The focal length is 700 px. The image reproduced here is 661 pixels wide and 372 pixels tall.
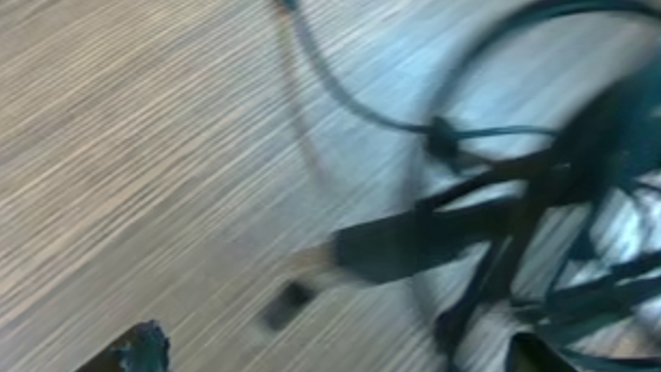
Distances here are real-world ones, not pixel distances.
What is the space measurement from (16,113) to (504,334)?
0.262 meters

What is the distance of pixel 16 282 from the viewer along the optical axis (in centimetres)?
28.3

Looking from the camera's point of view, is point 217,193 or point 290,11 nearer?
point 217,193

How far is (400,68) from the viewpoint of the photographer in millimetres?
381

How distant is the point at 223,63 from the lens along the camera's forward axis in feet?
1.105

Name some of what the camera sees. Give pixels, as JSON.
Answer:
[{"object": "cables", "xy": [627, 200]}]

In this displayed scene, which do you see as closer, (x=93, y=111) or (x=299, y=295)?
(x=93, y=111)

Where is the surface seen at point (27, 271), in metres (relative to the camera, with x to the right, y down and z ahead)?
(-0.121, 0.033, 0.286)

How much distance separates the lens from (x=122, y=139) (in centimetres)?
31.0

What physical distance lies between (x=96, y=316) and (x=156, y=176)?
64 millimetres

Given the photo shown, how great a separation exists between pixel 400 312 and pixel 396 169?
7.2cm

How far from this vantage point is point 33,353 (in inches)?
11.08

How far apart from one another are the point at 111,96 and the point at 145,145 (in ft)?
0.088

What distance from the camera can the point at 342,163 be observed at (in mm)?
354

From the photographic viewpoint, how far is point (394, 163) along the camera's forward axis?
0.367 metres

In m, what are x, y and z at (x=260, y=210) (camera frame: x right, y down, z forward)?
(-0.033, 0.011, 0.332)

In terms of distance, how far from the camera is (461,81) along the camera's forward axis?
1.301 ft
